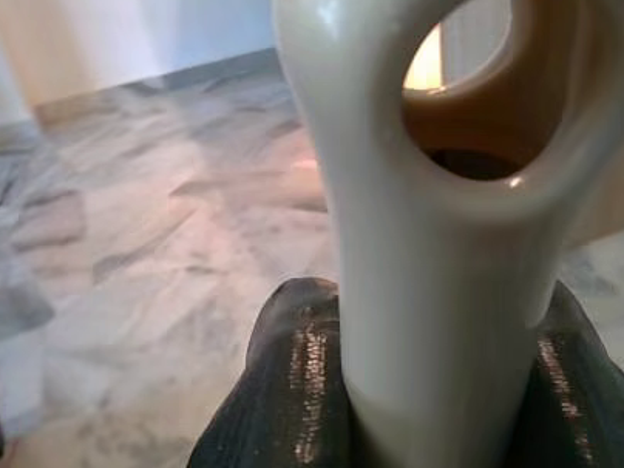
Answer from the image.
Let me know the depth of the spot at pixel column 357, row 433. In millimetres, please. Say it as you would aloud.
sixty-eight millimetres
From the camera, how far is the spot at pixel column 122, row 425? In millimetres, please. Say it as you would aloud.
one thousand one hundred thirty-three millimetres
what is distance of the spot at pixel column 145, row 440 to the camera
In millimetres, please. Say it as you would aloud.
one thousand ninety-two millimetres
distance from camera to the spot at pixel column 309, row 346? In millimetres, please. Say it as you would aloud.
seventy millimetres
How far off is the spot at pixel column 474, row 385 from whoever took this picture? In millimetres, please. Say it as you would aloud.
fifty-nine millimetres
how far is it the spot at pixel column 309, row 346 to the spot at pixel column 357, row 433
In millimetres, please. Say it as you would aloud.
eleven millimetres
